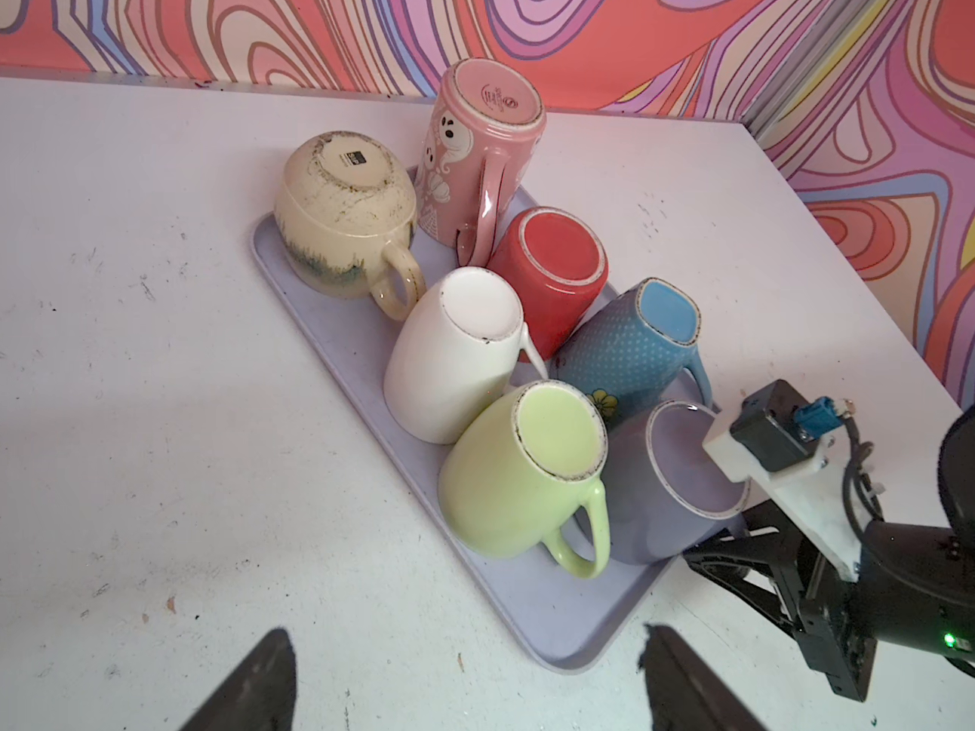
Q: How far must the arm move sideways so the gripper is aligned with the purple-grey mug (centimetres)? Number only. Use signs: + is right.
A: 12.2
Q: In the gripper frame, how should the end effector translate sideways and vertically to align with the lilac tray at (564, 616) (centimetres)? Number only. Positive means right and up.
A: 6.4, -19.4
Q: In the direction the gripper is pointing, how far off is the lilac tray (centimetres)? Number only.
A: 16.7
